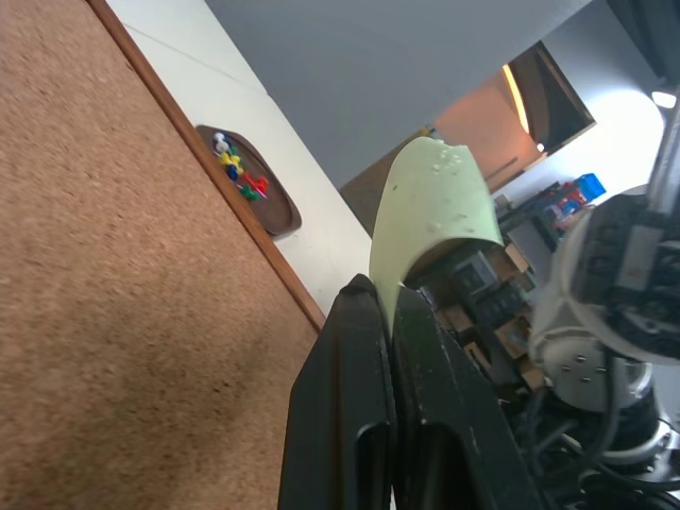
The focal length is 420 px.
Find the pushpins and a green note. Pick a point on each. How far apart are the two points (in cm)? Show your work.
Pushpins: pixel (233, 172), depth ≈ 26.7 cm
Green note: pixel (434, 218), depth ≈ 7.8 cm
Offset across the image ≈ 9.8 cm
Depth offset = 26.7 - 7.8 = 18.9 cm
Total distance = sqrt(offset across the image^2 + depth offset^2) = sqrt(9.8^2 + 18.9^2) = 21.3 cm
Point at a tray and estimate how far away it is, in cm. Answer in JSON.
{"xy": [265, 201], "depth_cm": 30.5}
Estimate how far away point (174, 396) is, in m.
0.129
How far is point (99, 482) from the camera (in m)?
0.097
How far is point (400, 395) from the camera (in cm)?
6.4
